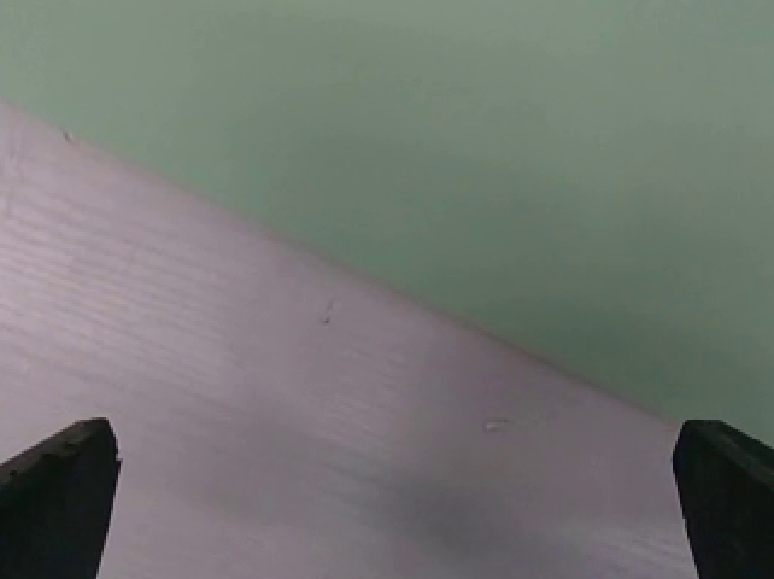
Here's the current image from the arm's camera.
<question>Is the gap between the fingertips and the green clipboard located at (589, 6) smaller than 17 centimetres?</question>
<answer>Yes.</answer>
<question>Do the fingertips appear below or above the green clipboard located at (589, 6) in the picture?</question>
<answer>Below.</answer>
